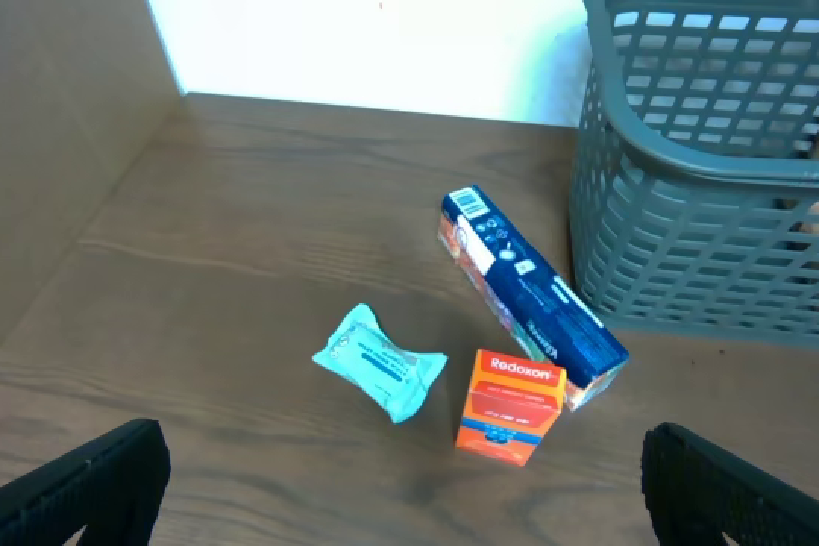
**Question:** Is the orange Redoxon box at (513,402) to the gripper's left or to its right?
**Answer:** Right.

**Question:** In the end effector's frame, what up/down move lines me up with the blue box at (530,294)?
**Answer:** 167 mm down.

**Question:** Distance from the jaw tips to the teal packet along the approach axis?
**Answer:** Around 335 mm.

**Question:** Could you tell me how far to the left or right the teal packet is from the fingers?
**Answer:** 26 mm to the left.

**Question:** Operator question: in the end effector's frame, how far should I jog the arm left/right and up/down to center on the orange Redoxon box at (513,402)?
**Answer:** 83 mm to the right; 176 mm down.

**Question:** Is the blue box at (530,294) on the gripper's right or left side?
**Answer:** Right.

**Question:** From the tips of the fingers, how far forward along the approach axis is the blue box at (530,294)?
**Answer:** Around 367 mm.

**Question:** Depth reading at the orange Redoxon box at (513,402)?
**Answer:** Around 366 mm.

